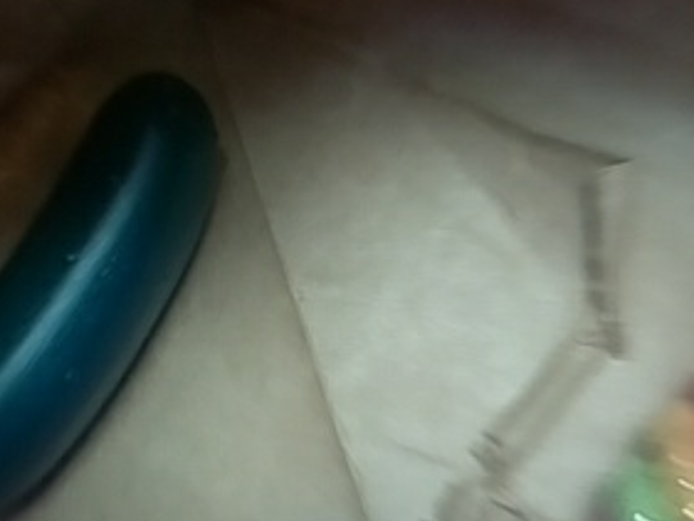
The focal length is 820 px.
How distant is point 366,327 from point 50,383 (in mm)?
47

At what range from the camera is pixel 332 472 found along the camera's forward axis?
11.9 centimetres

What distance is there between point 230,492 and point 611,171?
3.03 inches

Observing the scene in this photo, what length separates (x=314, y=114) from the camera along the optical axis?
13.7 cm

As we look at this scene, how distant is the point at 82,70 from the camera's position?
0.15 meters

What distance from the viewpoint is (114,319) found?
0.394ft

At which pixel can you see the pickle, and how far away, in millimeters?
[53,302], 117 millimeters

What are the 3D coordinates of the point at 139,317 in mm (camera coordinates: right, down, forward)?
(-31, 8, 123)

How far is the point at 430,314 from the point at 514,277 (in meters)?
0.01

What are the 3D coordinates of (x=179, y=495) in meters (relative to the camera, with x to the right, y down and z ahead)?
(-0.025, 0.035, 0.121)

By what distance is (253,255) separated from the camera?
13.2 cm

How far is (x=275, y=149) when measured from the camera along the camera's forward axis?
0.14 meters

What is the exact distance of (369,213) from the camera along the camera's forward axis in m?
0.13

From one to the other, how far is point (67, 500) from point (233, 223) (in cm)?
5.0

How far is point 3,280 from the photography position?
12.0cm
